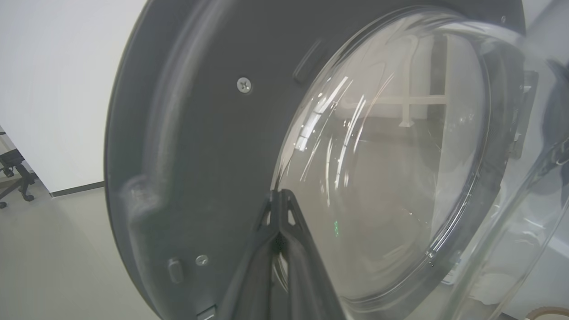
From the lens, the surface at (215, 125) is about eight centimetres away.
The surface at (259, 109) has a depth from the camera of nine centimetres.
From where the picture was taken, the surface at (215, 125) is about eight centimetres away.
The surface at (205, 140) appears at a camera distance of eight centimetres.
